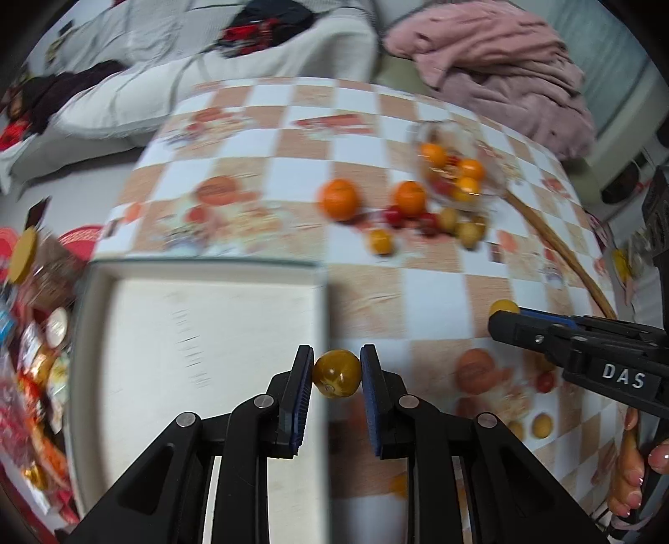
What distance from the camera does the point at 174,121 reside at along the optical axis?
272 millimetres

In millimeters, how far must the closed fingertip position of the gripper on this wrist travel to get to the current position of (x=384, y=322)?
79

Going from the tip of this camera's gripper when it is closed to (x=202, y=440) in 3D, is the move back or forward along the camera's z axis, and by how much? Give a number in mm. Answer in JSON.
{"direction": "back", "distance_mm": 72}

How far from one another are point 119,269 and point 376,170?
280 millimetres

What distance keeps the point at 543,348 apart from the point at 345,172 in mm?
240

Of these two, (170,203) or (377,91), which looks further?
(377,91)

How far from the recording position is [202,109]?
0.285 meters

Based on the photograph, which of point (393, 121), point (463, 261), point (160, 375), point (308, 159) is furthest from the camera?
point (393, 121)

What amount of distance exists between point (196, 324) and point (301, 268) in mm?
93

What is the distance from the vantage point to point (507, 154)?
0.335m

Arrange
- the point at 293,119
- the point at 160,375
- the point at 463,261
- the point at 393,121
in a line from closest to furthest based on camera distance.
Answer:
the point at 160,375
the point at 463,261
the point at 293,119
the point at 393,121

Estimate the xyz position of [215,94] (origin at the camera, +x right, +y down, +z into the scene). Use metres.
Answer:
(-0.198, -0.309, 0.298)

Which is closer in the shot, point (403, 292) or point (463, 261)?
point (403, 292)

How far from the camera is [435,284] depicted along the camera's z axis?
219 millimetres

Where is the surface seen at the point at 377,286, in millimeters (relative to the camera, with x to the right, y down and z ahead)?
(33, 0, 211)

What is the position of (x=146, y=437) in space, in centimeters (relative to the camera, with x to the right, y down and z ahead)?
(-14.8, 11.7, 13.3)

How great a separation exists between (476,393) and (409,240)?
6.01 inches

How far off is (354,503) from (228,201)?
0.283 metres

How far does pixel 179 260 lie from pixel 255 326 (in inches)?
3.06

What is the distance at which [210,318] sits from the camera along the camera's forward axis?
0.587 ft

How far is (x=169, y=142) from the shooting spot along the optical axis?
0.253 meters

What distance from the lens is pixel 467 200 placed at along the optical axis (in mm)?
231

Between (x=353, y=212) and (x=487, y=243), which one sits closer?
(x=353, y=212)

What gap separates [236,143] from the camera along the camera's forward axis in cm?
25.9

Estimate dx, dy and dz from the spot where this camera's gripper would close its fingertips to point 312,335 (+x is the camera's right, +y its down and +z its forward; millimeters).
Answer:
(-18, 2, 56)

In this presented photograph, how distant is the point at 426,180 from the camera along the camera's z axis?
0.243 metres

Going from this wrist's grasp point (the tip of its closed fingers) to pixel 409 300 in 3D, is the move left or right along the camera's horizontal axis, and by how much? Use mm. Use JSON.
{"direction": "right", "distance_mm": 61}
